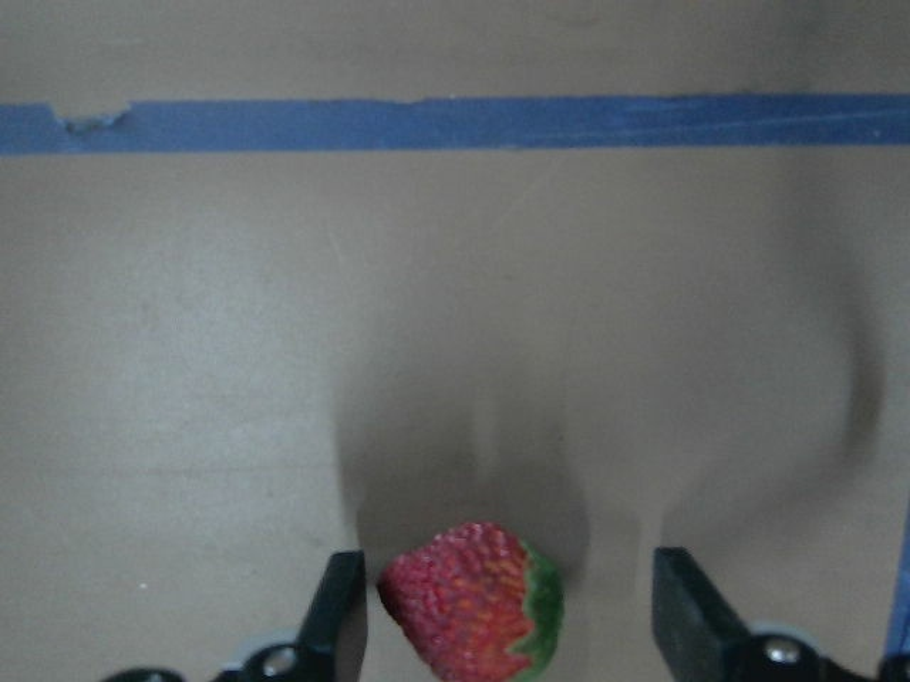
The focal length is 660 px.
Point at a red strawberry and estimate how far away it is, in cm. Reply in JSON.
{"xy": [475, 597], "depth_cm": 13.0}
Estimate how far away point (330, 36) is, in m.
0.130
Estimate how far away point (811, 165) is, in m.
0.135
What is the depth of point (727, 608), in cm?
12.3
